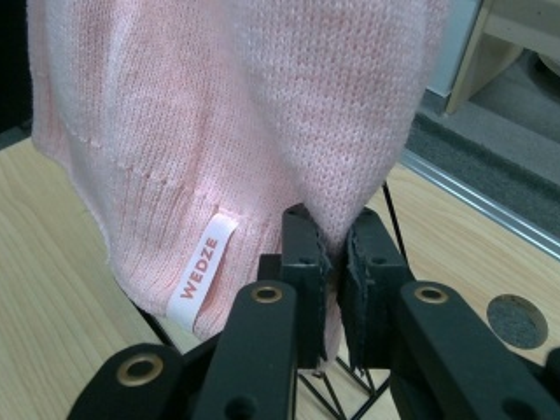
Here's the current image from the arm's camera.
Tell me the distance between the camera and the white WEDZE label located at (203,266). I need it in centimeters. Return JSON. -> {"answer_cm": 13.7}
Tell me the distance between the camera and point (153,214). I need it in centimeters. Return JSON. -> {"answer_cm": 13.6}
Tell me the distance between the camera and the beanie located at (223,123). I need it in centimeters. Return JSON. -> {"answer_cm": 11.9}
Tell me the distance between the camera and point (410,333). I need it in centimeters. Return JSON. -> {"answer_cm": 6.6}
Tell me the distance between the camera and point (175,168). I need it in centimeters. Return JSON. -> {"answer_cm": 12.9}
